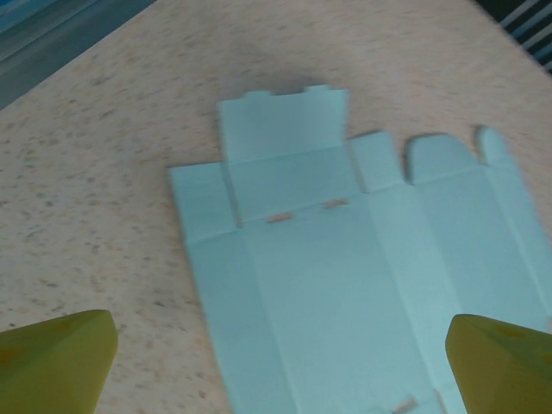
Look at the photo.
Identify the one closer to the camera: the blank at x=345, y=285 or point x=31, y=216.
point x=31, y=216

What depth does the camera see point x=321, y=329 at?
roughly 22 centimeters

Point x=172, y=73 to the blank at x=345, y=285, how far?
roughly 19 centimeters

